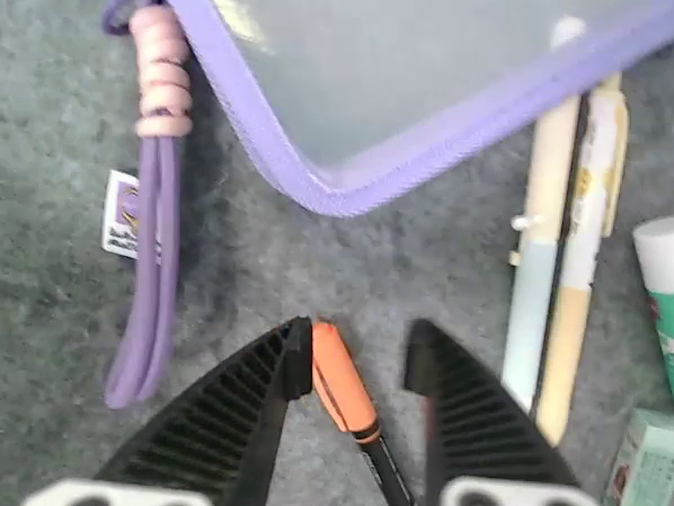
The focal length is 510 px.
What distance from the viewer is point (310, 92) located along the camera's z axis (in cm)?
17.4

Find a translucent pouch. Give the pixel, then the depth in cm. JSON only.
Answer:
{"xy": [433, 59], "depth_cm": 17.1}

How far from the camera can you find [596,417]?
191 millimetres

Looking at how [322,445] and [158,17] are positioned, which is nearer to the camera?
[158,17]

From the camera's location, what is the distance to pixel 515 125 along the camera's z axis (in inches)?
6.72

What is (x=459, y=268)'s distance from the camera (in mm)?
183

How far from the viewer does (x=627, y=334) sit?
7.28 inches

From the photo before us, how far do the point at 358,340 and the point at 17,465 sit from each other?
0.14 m

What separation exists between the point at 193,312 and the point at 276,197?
0.173ft

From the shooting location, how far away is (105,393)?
19.5 centimetres

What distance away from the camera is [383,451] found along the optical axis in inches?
7.62

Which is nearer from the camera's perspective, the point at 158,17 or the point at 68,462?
the point at 158,17

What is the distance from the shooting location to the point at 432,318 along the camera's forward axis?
7.34 inches

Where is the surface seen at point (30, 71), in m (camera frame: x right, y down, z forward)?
(-0.104, -0.062, 0.176)

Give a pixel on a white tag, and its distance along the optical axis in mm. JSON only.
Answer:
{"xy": [123, 214], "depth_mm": 183}

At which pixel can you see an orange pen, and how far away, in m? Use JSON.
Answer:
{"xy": [340, 389], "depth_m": 0.180}

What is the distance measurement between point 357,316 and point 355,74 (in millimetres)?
85

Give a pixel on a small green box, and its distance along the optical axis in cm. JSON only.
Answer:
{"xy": [647, 465], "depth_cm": 19.0}

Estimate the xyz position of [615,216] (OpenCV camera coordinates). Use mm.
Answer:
(98, -13, 177)

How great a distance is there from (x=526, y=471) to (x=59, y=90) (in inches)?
7.16
